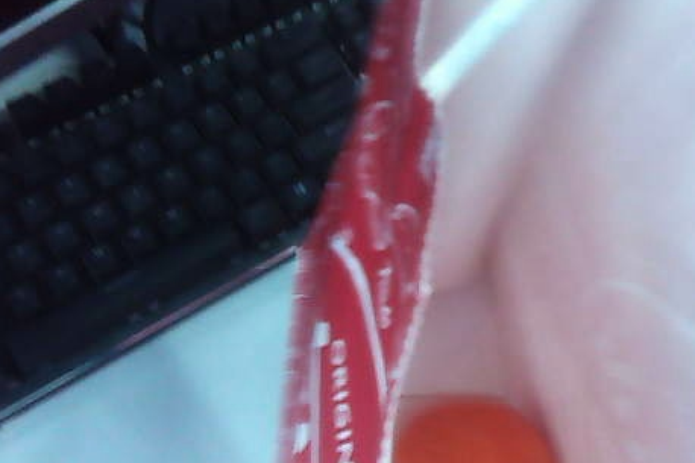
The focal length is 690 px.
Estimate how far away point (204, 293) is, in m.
0.351
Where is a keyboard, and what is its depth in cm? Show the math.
Location: (143, 184)
Edge pixels: (85, 65), (217, 295)
Size in the image = sqrt((217 - 85)**2 + (295 - 65)**2) = 265 px
Real size ~ 14.4 cm
Distance = focal length * real size / size in the image = 690 * 14.4 / 265 = 37.5 cm
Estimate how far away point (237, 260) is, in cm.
35.3
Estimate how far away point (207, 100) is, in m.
0.370
